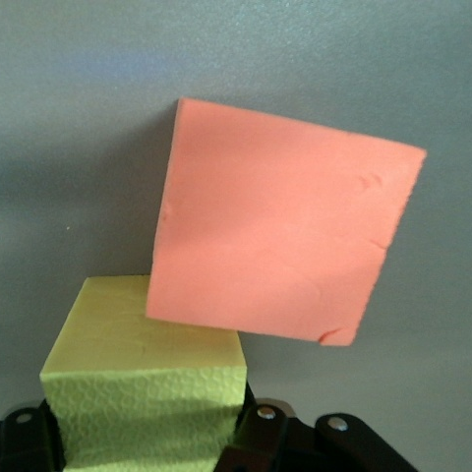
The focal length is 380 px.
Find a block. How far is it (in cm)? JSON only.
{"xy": [281, 208], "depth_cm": 9.4}
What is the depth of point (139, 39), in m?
0.134
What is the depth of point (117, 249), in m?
0.161
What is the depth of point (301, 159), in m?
0.090
